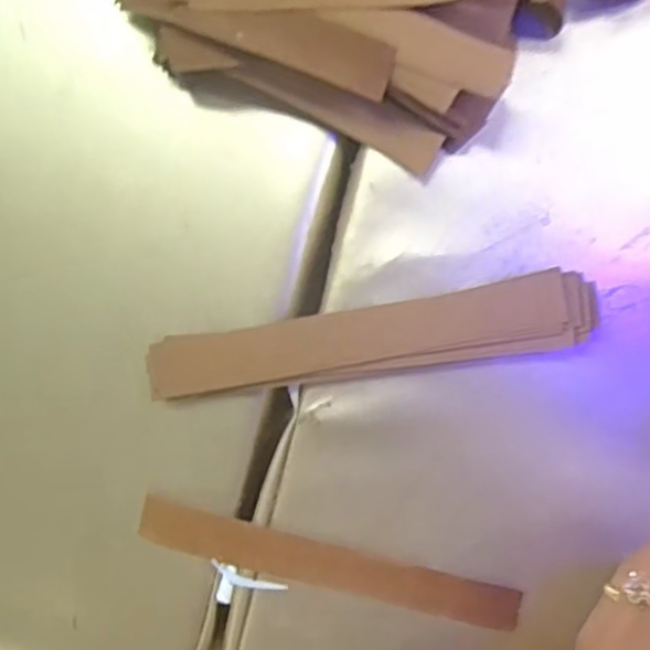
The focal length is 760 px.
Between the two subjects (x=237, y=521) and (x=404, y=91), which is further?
(x=237, y=521)

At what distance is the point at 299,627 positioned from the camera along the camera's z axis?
0.320 metres

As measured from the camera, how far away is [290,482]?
1.042ft

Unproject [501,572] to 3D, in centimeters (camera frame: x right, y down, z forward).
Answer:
(7.4, 10.4, 30.9)

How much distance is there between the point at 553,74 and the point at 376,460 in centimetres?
16.9

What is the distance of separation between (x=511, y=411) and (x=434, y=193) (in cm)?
9.3

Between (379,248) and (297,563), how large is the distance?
0.135 m

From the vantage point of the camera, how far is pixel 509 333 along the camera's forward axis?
0.965 ft

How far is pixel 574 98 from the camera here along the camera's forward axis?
0.977 ft

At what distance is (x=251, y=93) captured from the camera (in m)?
0.309

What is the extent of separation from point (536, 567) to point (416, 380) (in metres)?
0.093

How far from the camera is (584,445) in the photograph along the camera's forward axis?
302 mm

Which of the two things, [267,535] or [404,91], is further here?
[267,535]

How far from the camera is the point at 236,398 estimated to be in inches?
12.72

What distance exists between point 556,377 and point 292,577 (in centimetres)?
13.8

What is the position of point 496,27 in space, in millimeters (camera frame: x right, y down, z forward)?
(62, -106, 277)

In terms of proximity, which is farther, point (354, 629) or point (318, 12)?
point (354, 629)

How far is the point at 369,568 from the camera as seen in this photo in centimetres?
31.6

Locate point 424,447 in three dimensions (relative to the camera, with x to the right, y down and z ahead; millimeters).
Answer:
(42, 51, 313)

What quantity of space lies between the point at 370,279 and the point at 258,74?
0.088 m

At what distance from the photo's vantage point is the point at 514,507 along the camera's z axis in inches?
12.11
